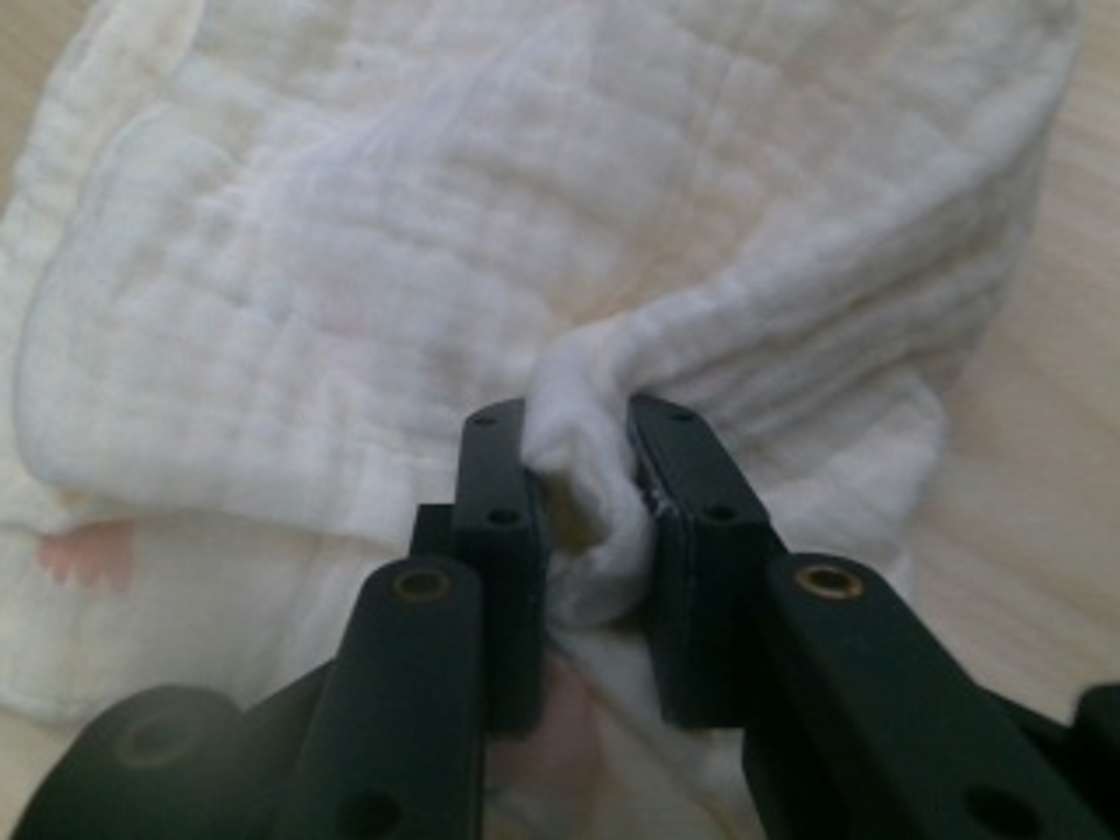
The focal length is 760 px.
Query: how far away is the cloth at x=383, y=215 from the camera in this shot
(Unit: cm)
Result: 11.3 centimeters or so.
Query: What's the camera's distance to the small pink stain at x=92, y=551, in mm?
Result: The camera is 95 millimeters from the small pink stain at x=92, y=551.
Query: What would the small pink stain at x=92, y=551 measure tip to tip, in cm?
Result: About 1.2 centimeters.
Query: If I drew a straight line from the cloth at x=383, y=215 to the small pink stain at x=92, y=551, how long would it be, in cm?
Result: The distance is about 6.0 centimeters.
